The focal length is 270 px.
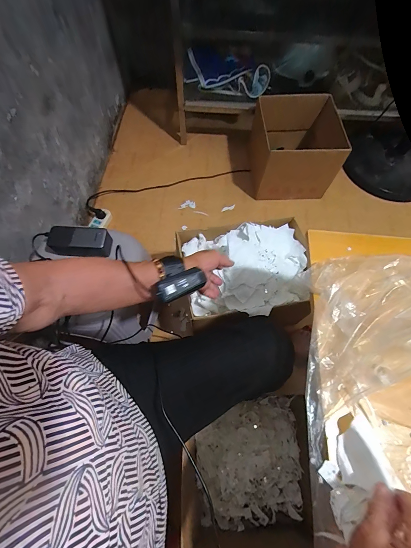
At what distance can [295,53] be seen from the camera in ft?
3.10

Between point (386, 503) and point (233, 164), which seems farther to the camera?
point (233, 164)

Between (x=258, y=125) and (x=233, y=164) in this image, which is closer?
(x=258, y=125)

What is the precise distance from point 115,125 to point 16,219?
2.333 ft

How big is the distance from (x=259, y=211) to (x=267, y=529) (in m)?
0.91

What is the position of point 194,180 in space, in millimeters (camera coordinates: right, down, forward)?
(-43, -378, 1070)

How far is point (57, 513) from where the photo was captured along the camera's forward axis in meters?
0.17

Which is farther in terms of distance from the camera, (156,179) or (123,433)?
(156,179)

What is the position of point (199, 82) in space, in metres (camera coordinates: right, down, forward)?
(-0.021, -0.698, 0.968)

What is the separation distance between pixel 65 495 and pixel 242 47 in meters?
1.44

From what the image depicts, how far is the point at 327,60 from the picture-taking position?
96.3 cm

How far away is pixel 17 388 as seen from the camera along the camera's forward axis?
0.635 ft

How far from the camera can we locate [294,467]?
1.919 ft

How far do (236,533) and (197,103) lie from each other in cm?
127.1

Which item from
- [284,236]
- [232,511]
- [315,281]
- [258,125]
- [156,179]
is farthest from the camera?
[156,179]

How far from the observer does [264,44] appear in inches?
45.49

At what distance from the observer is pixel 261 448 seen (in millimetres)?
558

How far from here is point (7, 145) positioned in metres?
0.62

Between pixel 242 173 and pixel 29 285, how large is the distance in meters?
0.98

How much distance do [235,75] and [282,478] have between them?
1210 millimetres

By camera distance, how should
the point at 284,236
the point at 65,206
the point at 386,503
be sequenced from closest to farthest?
1. the point at 386,503
2. the point at 284,236
3. the point at 65,206

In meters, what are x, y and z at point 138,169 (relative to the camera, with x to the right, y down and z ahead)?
(-0.274, -0.432, 1.093)

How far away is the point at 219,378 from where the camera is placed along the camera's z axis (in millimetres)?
406
